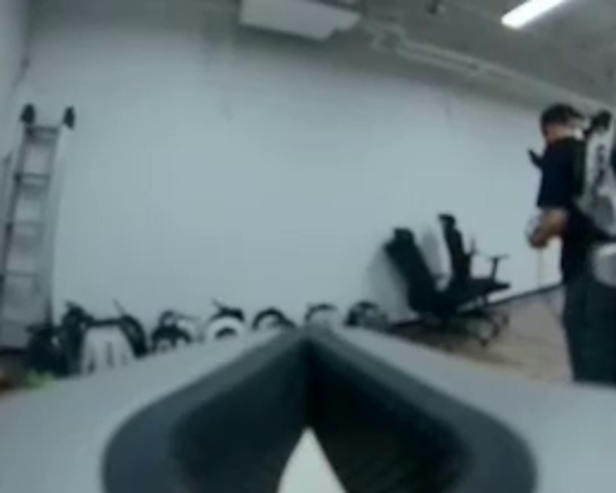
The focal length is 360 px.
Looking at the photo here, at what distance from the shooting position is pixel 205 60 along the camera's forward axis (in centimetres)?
282.1

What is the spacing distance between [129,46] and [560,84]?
5950 millimetres

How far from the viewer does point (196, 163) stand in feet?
9.403

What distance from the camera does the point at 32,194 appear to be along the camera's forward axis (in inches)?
92.20

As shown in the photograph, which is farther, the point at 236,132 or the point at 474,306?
the point at 474,306

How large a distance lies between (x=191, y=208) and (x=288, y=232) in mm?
877

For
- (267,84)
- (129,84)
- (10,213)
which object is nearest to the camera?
(10,213)

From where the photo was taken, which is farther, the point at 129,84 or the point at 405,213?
the point at 405,213

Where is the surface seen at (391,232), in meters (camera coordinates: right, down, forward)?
(0.851, -0.130, 3.671)

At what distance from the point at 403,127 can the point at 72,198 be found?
3274mm

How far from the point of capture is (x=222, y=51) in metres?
2.869

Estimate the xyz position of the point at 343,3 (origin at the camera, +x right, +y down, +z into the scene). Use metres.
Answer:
(0.317, -2.043, 2.582)

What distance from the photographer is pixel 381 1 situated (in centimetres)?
326.9

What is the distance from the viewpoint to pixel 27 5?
6.642ft

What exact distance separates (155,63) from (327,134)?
1.721 m

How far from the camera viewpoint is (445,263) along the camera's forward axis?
399.6 cm

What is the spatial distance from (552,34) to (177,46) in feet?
15.823

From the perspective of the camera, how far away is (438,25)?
11.872 ft

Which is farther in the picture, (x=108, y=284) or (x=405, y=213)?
(x=405, y=213)

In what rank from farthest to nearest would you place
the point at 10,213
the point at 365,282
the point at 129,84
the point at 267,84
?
the point at 365,282
the point at 267,84
the point at 129,84
the point at 10,213

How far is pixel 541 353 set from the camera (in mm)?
3048

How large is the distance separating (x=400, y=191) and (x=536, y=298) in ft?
8.690

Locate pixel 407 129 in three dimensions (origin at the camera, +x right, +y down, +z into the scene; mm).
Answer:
(1118, -1254, 3737)
